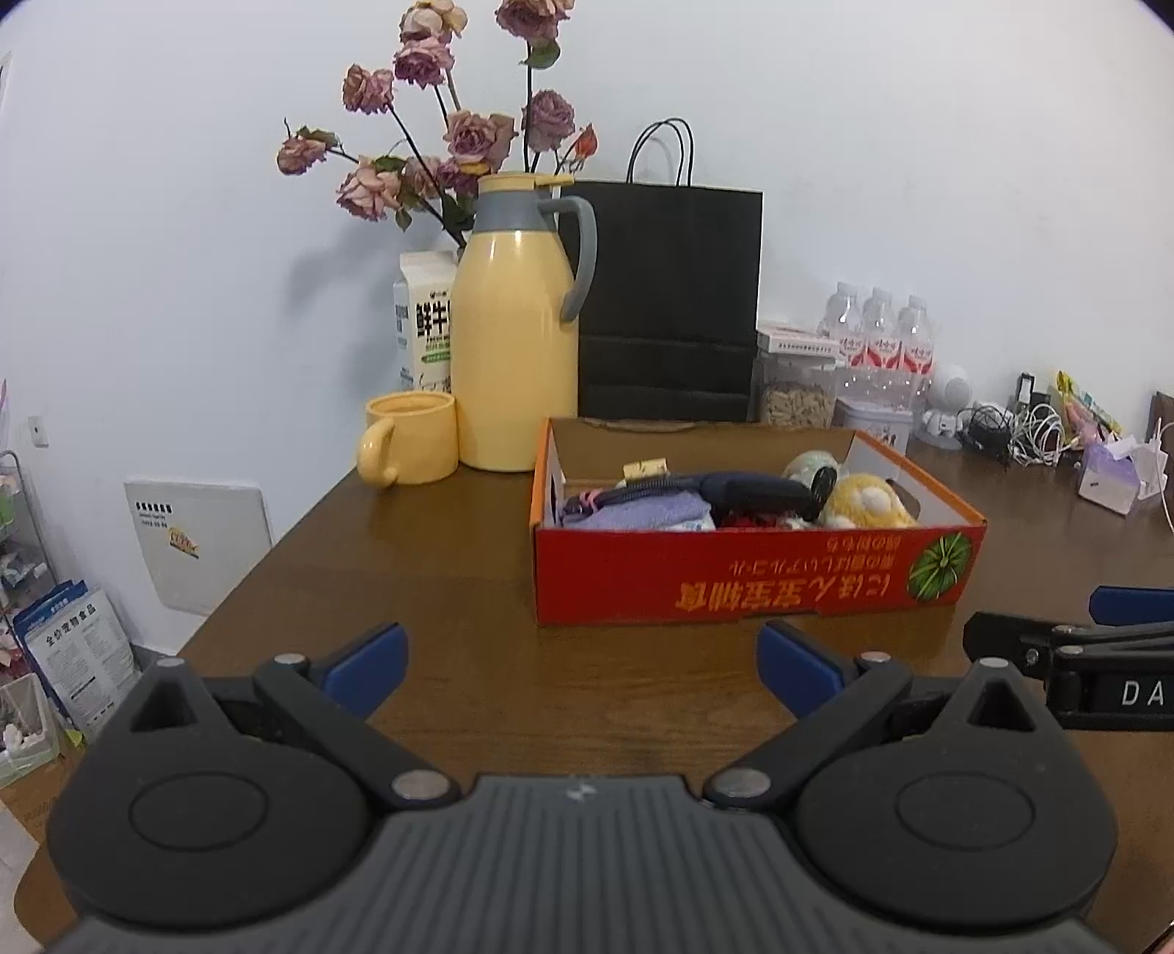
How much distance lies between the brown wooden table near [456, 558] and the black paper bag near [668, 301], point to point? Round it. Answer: roughly 42 centimetres
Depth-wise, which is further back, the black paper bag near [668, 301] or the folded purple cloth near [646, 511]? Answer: the black paper bag
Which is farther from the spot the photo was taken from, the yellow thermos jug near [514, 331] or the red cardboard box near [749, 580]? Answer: the yellow thermos jug
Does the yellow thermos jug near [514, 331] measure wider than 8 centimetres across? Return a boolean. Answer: true
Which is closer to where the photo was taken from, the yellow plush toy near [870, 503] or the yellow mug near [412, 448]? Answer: the yellow plush toy
